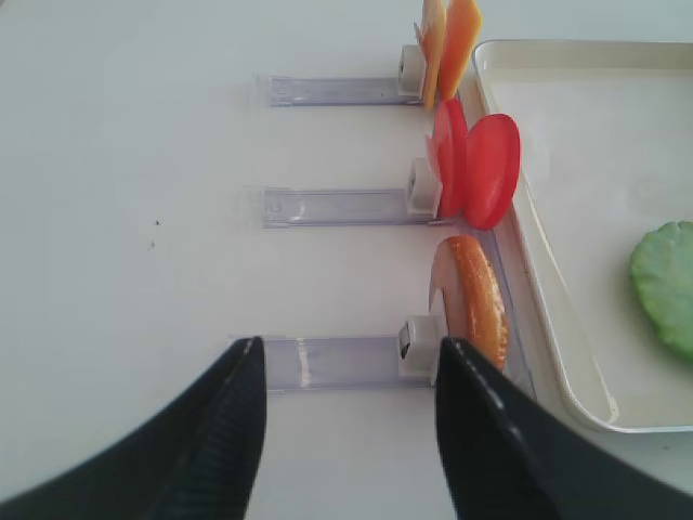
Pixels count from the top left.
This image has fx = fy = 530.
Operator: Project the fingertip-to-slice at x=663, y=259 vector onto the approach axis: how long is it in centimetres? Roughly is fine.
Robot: 22 centimeters.
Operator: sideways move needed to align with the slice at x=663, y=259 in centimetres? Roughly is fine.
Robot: Right by 21 centimeters.
